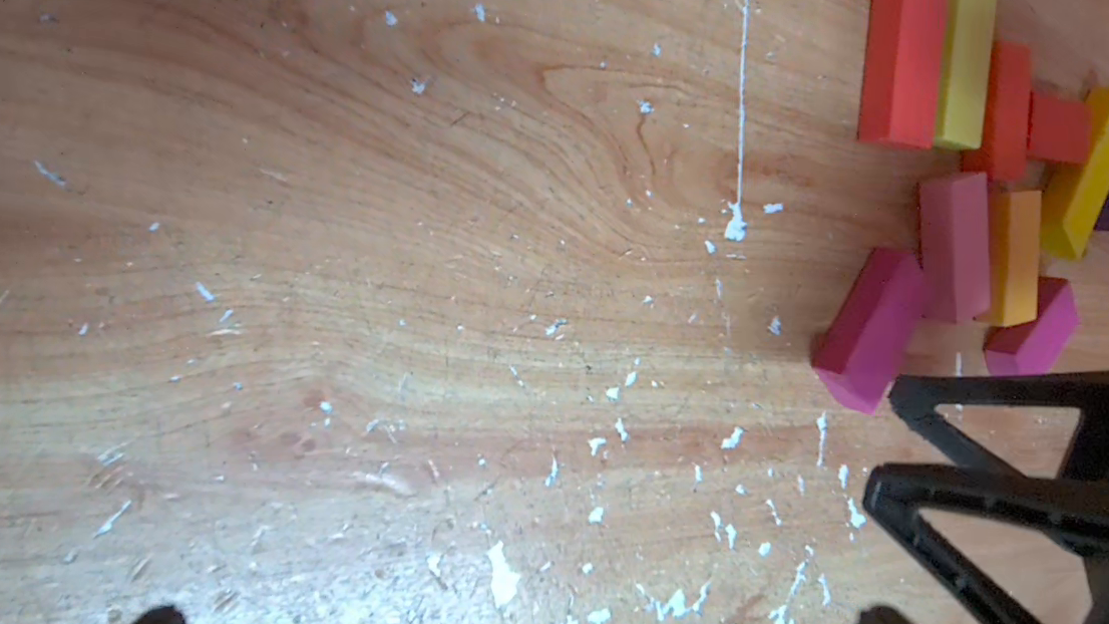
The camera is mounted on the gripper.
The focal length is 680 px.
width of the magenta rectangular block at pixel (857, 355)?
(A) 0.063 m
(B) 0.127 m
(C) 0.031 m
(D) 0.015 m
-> C
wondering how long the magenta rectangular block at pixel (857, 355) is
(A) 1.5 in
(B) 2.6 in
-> B
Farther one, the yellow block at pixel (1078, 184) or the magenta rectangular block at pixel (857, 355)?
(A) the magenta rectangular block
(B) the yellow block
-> B
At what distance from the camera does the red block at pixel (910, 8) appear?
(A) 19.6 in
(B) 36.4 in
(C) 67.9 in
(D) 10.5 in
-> D
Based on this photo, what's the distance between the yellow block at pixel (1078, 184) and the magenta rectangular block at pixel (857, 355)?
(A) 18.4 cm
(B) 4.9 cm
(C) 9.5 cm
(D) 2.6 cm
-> A
